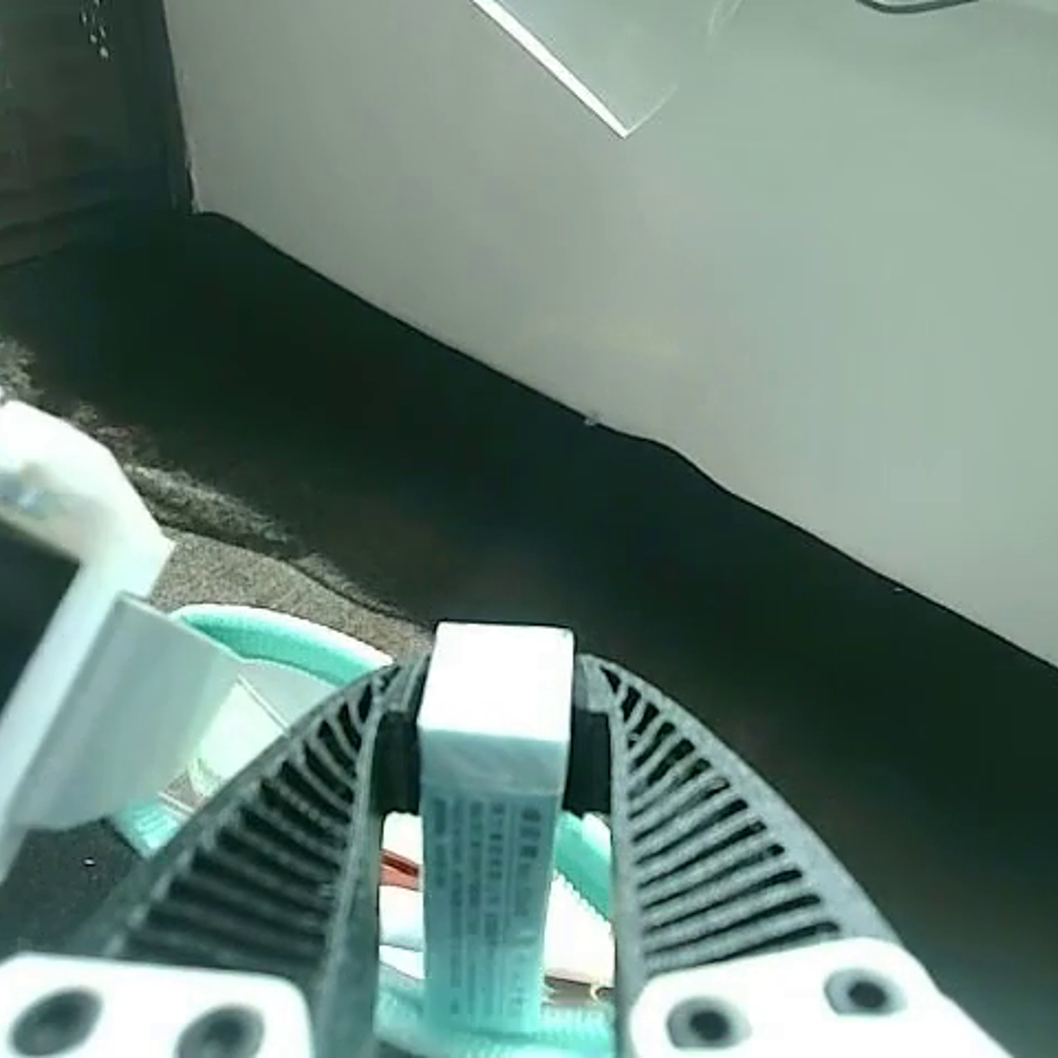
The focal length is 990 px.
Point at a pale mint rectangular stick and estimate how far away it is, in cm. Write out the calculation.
Position in the image: (492, 838)
Edge pixels: (421, 829), (553, 835)
Size in the image = sqrt((553 - 421)**2 + (835 - 829)**2) = 132 px
True size ~ 1.7 cm
Distance = focal length * true size / size in the image = 990 * 1.7 / 132 = 12.8 cm
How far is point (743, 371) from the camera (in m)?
0.462
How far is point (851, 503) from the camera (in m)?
0.456
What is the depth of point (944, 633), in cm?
43.2
